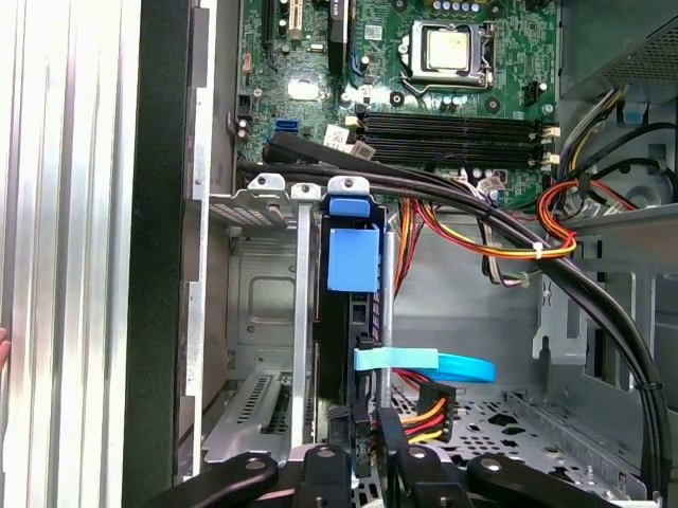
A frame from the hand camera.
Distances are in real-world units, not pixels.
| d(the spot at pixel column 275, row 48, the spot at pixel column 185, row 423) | 27.1 cm |
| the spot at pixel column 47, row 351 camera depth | 32.2 cm |
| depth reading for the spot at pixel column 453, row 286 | 33.6 cm |
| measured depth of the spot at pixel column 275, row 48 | 31.5 cm |
